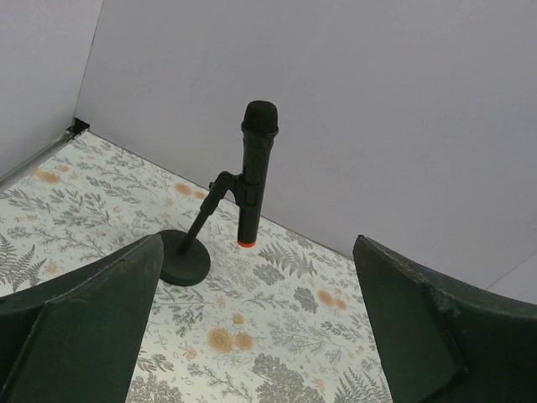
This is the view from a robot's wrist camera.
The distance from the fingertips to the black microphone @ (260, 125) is 291 mm.
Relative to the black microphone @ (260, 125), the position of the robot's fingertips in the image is lower.
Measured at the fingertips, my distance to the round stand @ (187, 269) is 418 mm.
